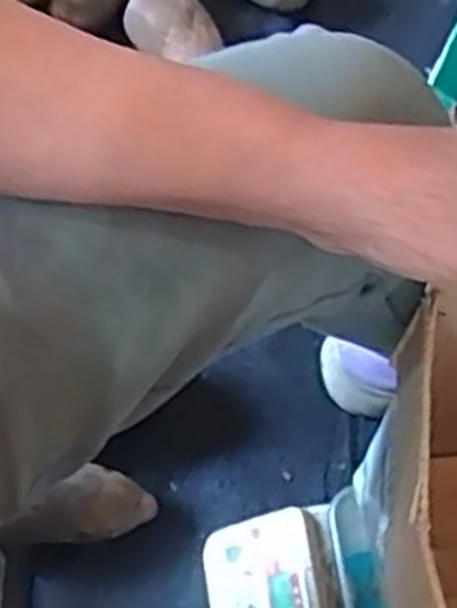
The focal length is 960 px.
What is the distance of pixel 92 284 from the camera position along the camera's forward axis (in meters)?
0.39

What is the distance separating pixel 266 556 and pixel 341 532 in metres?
0.06

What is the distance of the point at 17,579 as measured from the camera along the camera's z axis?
2.389 ft

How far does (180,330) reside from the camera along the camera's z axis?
1.311ft

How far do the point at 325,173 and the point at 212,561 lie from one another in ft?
1.55

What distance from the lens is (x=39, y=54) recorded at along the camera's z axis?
344 millimetres

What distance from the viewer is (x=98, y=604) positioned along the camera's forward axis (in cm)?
72.9

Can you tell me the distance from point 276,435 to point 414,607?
0.37 m

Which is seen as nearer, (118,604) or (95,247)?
(95,247)

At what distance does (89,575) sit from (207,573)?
93mm

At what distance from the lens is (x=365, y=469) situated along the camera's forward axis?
0.67 meters

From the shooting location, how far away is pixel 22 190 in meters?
0.36

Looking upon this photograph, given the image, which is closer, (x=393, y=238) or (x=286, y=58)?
(x=393, y=238)

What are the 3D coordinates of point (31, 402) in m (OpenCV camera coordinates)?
(-0.087, 0.043, 0.419)

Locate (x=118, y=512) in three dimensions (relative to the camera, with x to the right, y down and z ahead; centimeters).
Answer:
(-8.3, 15.7, 72.1)

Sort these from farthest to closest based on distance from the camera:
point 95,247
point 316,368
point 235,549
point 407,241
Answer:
point 316,368 → point 235,549 → point 95,247 → point 407,241

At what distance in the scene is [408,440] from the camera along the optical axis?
1.401ft

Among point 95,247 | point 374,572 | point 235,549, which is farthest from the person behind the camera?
point 235,549

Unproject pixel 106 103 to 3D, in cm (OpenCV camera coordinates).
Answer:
(-4.3, -7.0, 33.1)

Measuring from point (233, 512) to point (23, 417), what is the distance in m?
0.37

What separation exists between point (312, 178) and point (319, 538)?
0.42 meters

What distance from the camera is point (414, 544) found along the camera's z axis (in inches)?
15.92

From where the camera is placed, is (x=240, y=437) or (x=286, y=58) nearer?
(x=286, y=58)
